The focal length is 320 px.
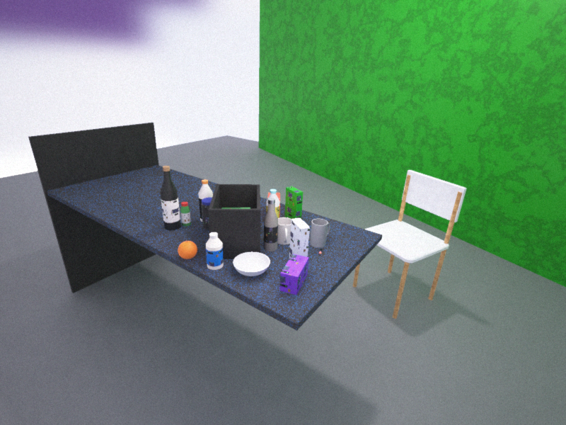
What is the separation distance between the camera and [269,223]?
4.392 ft

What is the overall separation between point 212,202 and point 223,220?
10.3cm

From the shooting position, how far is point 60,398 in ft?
5.04

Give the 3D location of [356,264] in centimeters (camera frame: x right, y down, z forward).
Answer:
(31.1, 21.9, 135.8)

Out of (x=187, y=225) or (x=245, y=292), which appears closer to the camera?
(x=245, y=292)

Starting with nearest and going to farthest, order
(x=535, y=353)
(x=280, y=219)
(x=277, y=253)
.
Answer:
(x=277, y=253), (x=280, y=219), (x=535, y=353)

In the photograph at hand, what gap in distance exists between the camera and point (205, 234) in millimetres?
1507

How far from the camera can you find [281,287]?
3.749ft

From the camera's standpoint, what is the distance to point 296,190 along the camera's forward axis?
5.298ft

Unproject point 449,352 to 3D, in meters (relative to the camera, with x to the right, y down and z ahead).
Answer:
(0.972, 0.815, 1.882)

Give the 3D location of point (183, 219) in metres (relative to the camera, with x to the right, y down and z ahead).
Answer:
(-0.482, 0.036, 1.565)

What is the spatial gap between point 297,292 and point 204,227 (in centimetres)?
62.8

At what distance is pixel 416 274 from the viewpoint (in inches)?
102.32

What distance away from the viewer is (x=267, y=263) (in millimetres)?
1254

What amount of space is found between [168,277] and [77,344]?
72.6 cm

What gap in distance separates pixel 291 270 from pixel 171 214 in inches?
27.02

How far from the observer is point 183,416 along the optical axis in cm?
147.9

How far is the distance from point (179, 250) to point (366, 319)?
1.38 meters

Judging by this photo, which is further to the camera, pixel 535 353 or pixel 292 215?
pixel 535 353

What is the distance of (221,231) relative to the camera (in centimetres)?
127.1

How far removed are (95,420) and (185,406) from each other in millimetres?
388

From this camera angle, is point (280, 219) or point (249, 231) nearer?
point (249, 231)

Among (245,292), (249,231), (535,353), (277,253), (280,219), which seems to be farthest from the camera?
(535,353)
